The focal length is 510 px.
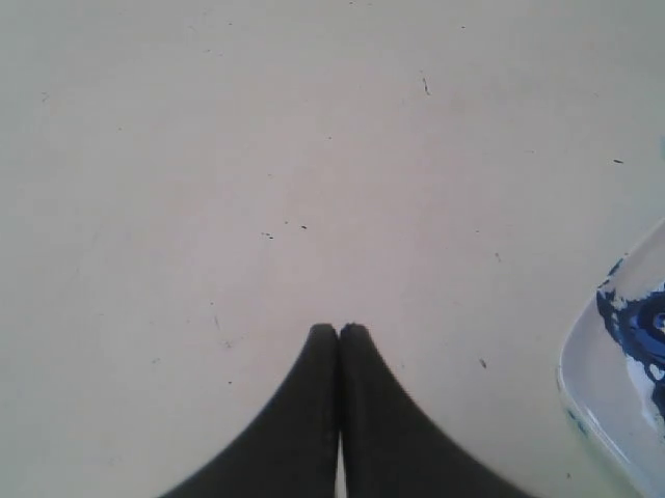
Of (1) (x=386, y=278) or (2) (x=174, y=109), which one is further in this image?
(2) (x=174, y=109)

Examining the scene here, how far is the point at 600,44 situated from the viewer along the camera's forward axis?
1.676ft

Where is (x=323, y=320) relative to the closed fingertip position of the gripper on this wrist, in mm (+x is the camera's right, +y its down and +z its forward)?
(-5, 19, 154)

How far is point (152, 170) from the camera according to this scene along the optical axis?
0.360 m

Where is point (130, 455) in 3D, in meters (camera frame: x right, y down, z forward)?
(-0.087, 0.100, 0.225)

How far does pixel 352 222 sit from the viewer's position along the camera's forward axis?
0.325 meters

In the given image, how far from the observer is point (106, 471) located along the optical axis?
0.221 m

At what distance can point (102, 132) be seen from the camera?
39.3cm

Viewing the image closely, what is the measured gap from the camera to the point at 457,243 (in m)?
0.314

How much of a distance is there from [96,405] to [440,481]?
0.224 metres

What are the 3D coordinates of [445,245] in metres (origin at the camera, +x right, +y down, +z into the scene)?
(0.070, 0.012, 0.313)

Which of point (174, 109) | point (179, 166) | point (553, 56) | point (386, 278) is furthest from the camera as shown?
point (553, 56)

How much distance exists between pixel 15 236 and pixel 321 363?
0.957 feet

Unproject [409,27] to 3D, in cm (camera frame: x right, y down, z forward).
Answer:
(8.2, -20.6, 53.4)

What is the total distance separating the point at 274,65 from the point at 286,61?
1.3 centimetres

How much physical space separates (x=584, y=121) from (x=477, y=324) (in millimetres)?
231

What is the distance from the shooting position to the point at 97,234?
316mm

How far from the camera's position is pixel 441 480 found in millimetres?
62

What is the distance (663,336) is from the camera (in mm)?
264

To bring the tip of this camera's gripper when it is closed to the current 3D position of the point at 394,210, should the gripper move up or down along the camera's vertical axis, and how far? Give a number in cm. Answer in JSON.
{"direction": "up", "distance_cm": 4.2}

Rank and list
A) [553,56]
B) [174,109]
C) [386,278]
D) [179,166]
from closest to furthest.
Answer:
1. [386,278]
2. [179,166]
3. [174,109]
4. [553,56]

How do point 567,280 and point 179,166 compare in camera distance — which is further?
point 179,166

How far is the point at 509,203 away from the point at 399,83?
0.169 metres

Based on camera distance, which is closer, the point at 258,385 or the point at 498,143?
the point at 258,385

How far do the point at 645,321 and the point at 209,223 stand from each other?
0.830 feet

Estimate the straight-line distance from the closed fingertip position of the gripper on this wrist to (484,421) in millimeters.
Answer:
149

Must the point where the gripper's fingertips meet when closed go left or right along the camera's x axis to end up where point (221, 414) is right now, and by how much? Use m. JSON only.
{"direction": "left", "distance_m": 0.052}
